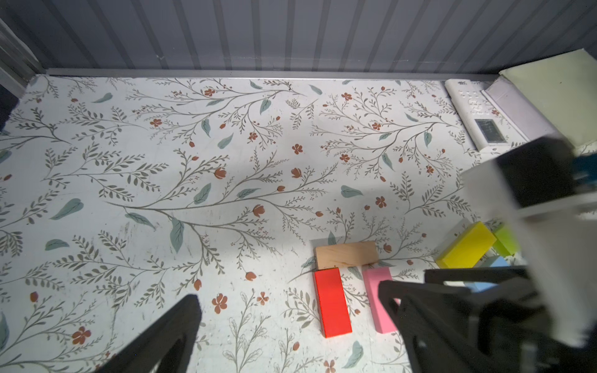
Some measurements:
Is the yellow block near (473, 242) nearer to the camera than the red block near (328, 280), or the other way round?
Between the red block near (328, 280) and the yellow block near (473, 242), the lens is nearest to the red block.

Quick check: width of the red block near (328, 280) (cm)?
The real-world width of the red block near (328, 280) is close to 2.9 cm.

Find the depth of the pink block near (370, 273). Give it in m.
From where the picture was taken, the pink block near (370, 273) is about 0.242 m away.

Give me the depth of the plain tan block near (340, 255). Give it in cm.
Looking through the camera, the plain tan block near (340, 255) is about 24.7 cm away.

